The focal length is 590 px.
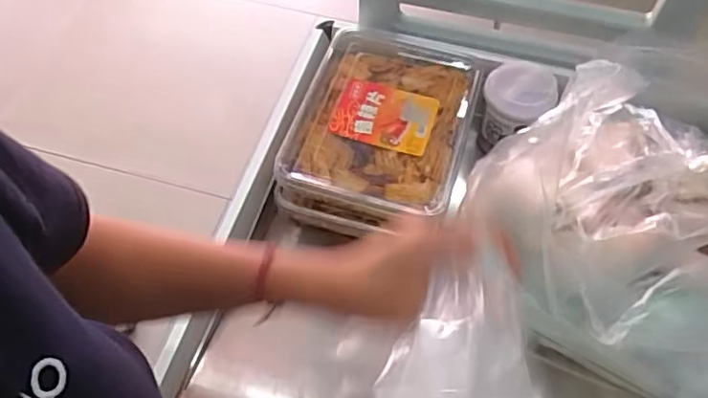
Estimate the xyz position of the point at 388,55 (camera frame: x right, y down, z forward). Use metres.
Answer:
(0.048, -0.196, 0.810)

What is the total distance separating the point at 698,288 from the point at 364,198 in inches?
13.71

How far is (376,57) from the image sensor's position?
815 millimetres

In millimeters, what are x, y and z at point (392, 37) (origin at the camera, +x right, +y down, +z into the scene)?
(54, -226, 827)

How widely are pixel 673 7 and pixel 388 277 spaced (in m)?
0.611

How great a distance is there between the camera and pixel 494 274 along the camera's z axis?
0.365 m

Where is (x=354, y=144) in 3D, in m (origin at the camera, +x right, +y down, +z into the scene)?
(0.001, -0.067, 0.730)

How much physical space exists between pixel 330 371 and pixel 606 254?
273 millimetres

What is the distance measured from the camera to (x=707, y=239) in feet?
1.697

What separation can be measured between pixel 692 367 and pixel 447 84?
433mm

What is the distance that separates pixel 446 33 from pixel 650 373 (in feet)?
1.690

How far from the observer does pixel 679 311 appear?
55.5 cm

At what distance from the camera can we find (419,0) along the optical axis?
2.687 ft

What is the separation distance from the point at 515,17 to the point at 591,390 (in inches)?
19.14

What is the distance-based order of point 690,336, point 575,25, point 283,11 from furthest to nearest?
point 283,11 → point 575,25 → point 690,336

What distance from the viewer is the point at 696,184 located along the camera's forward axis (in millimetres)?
564

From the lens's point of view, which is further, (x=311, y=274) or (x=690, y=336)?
(x=690, y=336)

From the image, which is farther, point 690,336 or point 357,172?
point 357,172

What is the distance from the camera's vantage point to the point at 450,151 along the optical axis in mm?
735

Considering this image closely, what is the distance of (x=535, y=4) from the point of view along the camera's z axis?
785 mm

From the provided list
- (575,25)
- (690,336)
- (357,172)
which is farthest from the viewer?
(575,25)

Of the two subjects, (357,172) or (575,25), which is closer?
(357,172)

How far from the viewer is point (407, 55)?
2.637 ft
